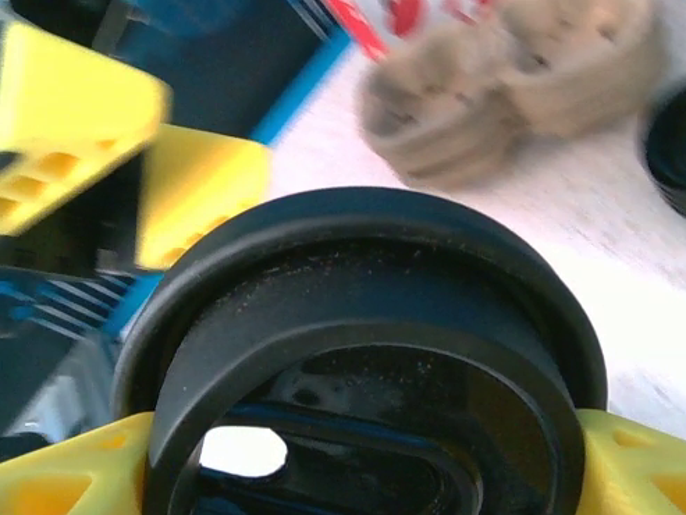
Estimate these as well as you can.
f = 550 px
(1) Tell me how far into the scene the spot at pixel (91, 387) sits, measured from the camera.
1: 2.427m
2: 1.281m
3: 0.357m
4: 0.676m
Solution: 4: 0.676m
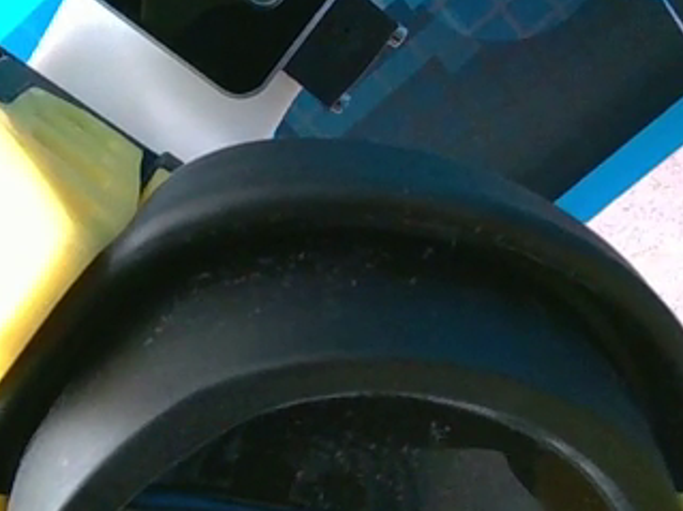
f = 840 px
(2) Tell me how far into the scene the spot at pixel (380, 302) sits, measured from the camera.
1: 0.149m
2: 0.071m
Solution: 2: 0.071m
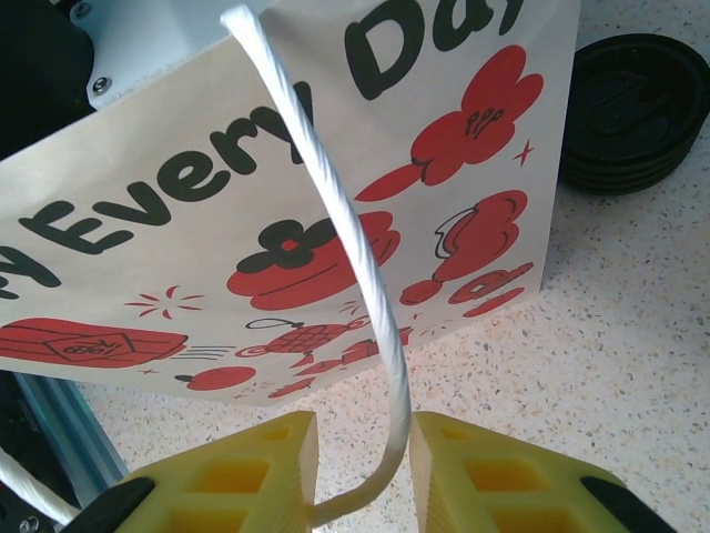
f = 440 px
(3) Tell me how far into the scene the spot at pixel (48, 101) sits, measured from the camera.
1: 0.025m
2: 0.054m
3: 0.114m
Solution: 3: 0.114m
